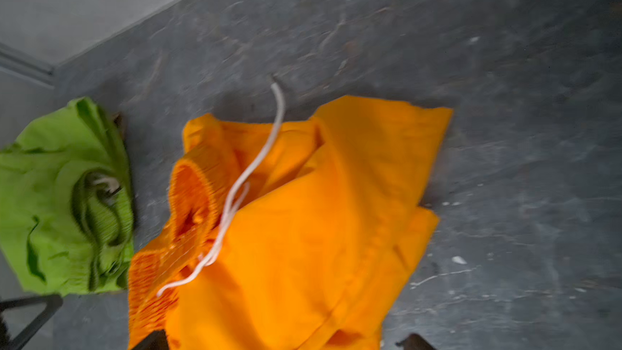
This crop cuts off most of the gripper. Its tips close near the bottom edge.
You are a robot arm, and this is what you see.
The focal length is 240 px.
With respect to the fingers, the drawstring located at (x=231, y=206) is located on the left.
